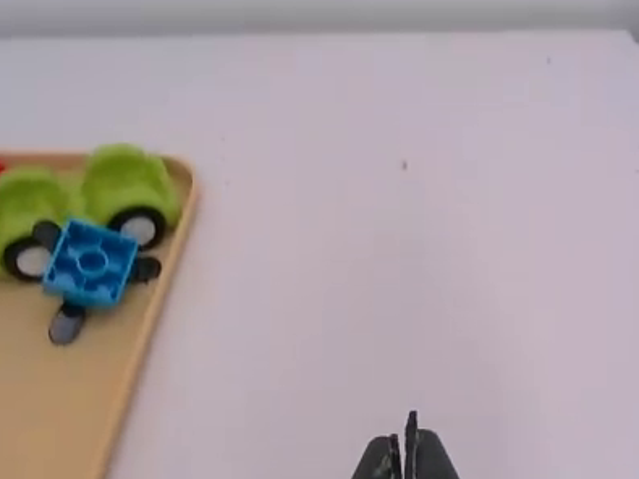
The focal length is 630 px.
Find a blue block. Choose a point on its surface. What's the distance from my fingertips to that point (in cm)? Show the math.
Where the fingertips would meet: at (390, 469), depth ≈ 9.5 cm
Blue block: at (91, 262), depth ≈ 28.4 cm
Forward = object depth - fingertip depth = 28.4 - 9.5 = 18.9 cm
Right of the fingertips ≈ -13.4 cm
Down from the fingertips ≈ -2.4 cm
Straight-line distance = √(forward² + right² + down²) = √(18.9² + (-13.4)² + (-2.4)²) = 23.3 cm
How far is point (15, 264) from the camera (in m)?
0.297
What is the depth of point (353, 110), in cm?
41.6
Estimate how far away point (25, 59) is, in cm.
46.6
